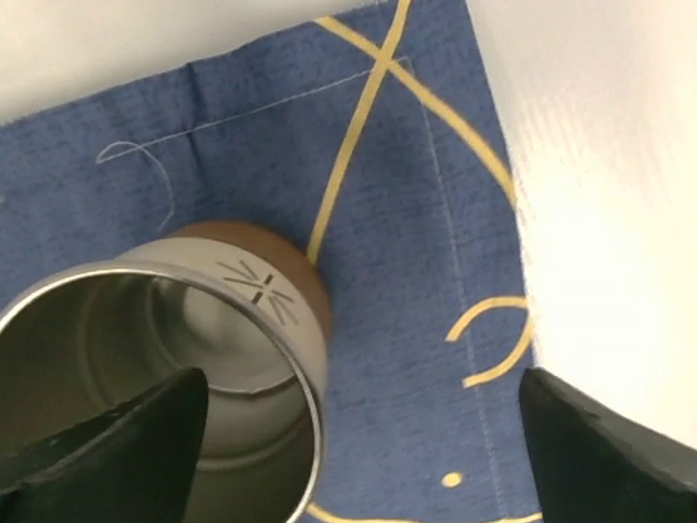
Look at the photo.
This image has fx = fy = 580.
Tell which is farther away: point (192, 419) or the mat at (406, 384). -> Looking at point (192, 419) and the mat at (406, 384), the one further back is the mat at (406, 384).
depth of the cup at (245, 338)
Use centimetres. -> The cup at (245, 338) has a depth from the camera of 20.5 cm.
Say the depth of point (516, 78). Use centimetres. -> Point (516, 78) appears at a camera distance of 18.3 cm.
Tell me the distance from the viewpoint to point (192, 27). Use centimetres. -> Point (192, 27) sits 18.5 cm from the camera.
Camera distance of point (69, 76)? Use centimetres. -> The estimated depth of point (69, 76) from the camera is 19.1 cm.
